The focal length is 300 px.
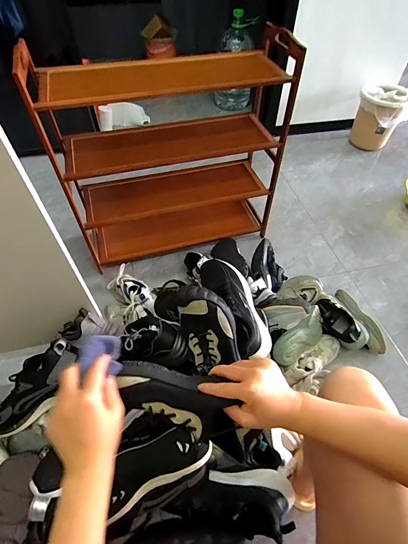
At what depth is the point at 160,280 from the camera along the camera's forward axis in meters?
1.087

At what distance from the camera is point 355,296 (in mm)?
1039

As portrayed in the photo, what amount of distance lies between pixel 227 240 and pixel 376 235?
638 mm

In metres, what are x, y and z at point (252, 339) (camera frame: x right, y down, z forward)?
(0.112, 0.158, 0.690)

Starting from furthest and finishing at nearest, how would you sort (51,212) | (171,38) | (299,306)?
1. (171,38)
2. (51,212)
3. (299,306)

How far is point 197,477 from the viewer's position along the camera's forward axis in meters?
0.604

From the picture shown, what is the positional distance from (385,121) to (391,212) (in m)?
0.448

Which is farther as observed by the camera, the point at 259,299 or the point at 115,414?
the point at 259,299

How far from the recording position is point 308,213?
50.60 inches

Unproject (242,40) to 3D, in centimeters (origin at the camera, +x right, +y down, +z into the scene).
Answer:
(19.9, -117.9, 154.2)

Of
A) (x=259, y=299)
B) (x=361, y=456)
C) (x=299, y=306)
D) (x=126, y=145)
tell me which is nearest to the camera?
(x=361, y=456)

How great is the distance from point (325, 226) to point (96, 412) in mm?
1142

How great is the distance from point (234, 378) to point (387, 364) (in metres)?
0.719

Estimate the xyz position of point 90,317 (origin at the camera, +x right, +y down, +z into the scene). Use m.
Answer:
(-0.260, 0.105, 0.692)

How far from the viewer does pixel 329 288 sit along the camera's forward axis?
3.477 ft

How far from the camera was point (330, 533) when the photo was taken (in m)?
0.401

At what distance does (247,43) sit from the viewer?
5.122 ft

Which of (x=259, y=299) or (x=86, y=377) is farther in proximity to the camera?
(x=259, y=299)

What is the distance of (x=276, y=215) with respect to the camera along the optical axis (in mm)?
1227

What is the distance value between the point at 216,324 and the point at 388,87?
5.029 ft

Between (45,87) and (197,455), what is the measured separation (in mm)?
895

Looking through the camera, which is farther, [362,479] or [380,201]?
[380,201]

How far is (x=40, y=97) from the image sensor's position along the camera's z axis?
697 millimetres
